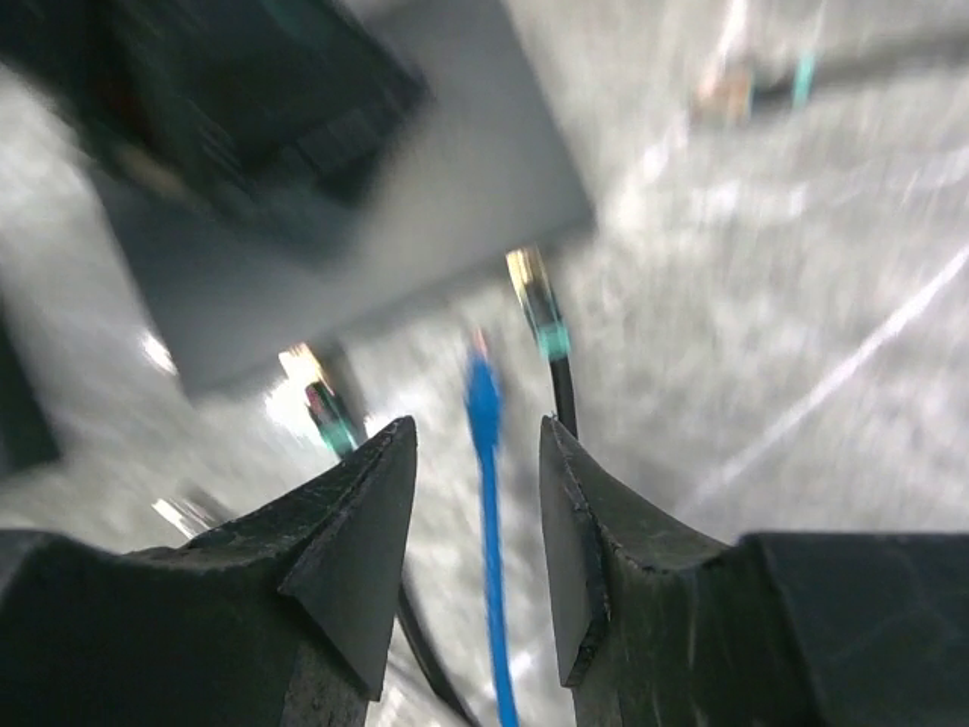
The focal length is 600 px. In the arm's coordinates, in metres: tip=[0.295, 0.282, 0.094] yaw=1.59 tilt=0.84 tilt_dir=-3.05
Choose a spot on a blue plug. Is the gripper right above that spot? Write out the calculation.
Blue plug: pixel (482, 397)
Going straight down, the gripper lands at: (501, 400)
Offset right in the image: about -0.008 m
Offset up in the image: about 0.001 m
Image right, in the arm's axes = (cos(yaw), sin(yaw)) = (cos(1.59), sin(1.59)) = (-0.019, 1.000)
Image up, in the arm's axes = (-sin(yaw), cos(yaw)) = (-1.000, -0.019)
Move = offset right * image right + offset up * image up = -0.008 * (-0.019, 1.000) + 0.001 * (-1.000, -0.019) = (-0.001, -0.008) m
Target = tip + move = (0.295, 0.282) + (-0.001, -0.008) = (0.294, 0.274) m
Length of the move = sqrt((-0.001)^2 + (-0.008)^2) = 0.008 m
Lined up (within 0.02 m)? 0.008 < 0.02, so yes
